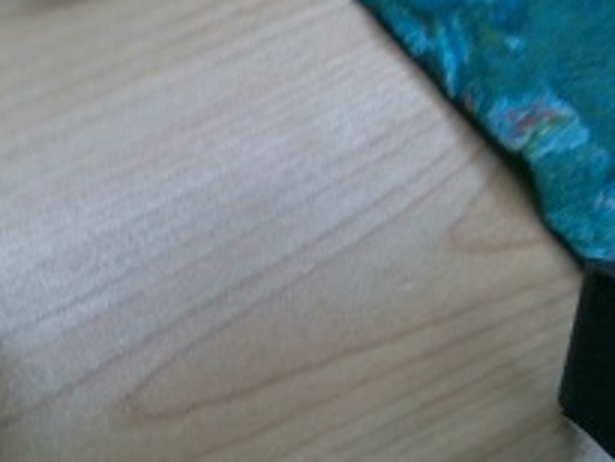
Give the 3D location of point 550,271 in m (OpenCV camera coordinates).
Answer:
(0.038, 0.007, 0.114)

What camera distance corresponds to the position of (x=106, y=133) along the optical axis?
0.11 meters

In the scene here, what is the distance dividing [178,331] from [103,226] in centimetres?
2.2

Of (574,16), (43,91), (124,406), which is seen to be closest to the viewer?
(124,406)

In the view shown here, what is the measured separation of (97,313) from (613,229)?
0.275 feet

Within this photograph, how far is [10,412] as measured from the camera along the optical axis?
90mm

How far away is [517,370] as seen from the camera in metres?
0.11

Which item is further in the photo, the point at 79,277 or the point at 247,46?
the point at 247,46

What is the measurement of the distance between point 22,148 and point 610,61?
10.6 cm

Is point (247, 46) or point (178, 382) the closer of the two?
point (178, 382)

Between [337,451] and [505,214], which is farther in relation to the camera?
[505,214]

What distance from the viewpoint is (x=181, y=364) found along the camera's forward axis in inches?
3.83

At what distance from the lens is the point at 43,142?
109 mm

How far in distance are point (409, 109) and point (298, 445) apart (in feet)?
0.21

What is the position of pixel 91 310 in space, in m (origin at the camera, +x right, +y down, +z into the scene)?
(-0.034, 0.013, 0.098)

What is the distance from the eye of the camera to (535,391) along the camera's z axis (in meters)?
0.10

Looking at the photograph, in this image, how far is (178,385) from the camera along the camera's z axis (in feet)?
0.32

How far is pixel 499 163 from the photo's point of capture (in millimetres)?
122

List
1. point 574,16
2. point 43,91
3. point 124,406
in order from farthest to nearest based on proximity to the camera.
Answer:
point 574,16 > point 43,91 > point 124,406

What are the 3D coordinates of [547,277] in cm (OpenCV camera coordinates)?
(3.8, 0.8, 11.4)

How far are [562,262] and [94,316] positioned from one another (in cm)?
7.6

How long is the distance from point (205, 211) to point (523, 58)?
0.209ft

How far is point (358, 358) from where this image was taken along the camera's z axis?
10.3 centimetres
